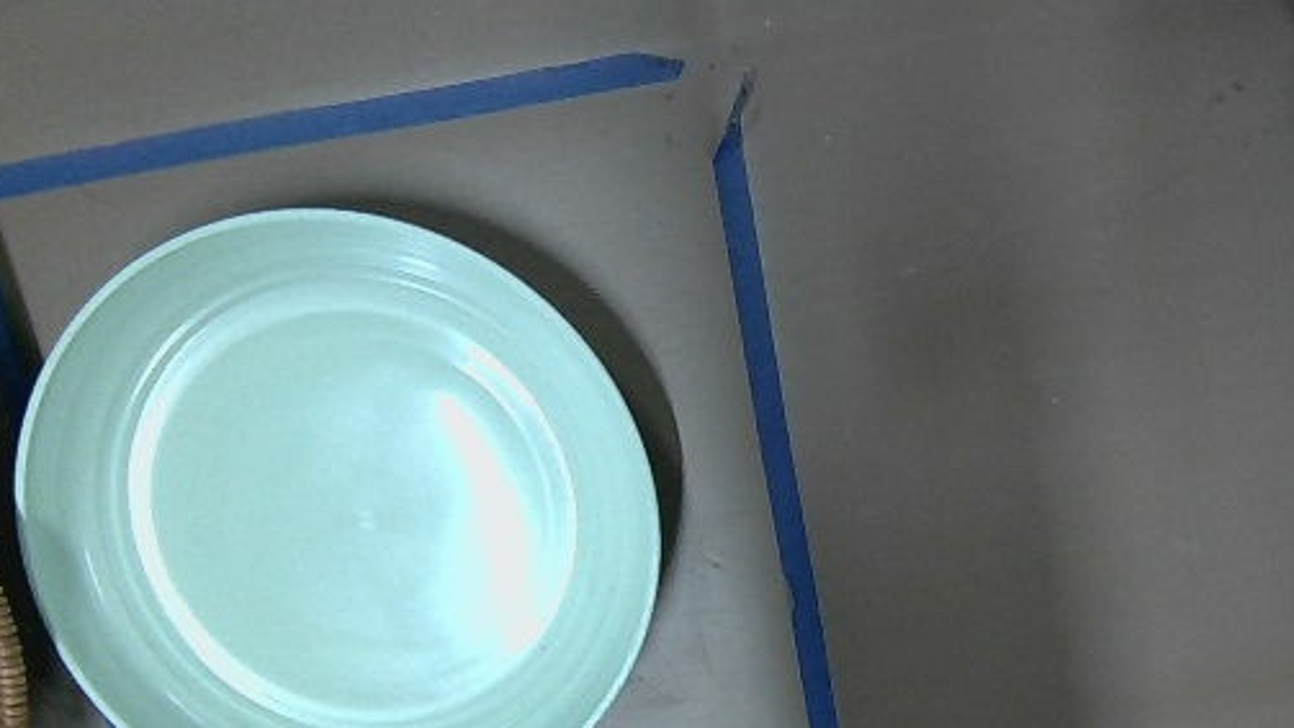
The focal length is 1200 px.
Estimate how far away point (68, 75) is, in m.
0.361
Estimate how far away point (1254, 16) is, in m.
0.367
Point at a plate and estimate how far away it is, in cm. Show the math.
Pixel: (338, 500)
Endpoints: (42, 371), (631, 666)
Apparent size = √((631 - 42)² + (666 - 371)²) = 659 px
Real size ≈ 19.9 cm
Distance = focal length × real size / apparent size = 1200 × 19.9 / 659 = 36.2 cm
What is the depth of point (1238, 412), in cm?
39.9
